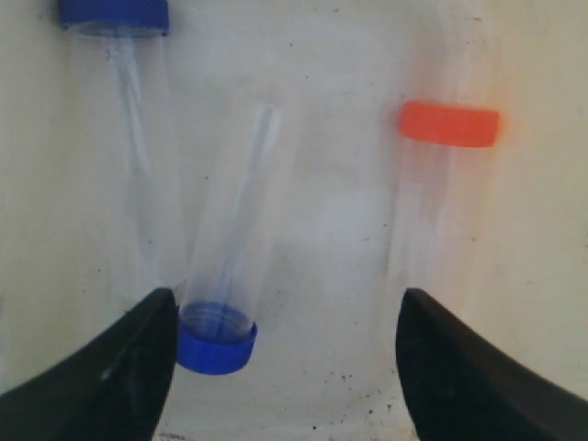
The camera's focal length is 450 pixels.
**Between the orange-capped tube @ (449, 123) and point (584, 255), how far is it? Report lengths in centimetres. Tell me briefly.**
About 9.7 centimeters apart.

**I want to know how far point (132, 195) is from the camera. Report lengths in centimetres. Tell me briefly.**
Depth: 18.4 centimeters.

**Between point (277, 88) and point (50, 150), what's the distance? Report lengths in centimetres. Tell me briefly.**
Around 8.5 centimeters.

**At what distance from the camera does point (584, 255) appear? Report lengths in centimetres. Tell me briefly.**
About 20.3 centimeters.

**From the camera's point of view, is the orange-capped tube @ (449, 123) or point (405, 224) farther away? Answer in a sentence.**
Point (405, 224) is more distant.

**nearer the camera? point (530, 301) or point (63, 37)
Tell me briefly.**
Point (63, 37), I think.

